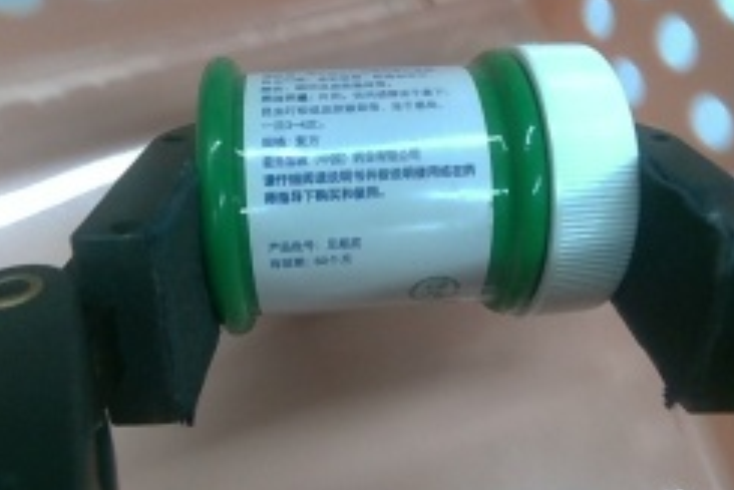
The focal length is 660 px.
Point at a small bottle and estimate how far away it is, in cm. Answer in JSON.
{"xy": [410, 184], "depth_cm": 8.6}
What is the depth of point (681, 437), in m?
0.133
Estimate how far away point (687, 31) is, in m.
0.109
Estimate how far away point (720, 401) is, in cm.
8.1
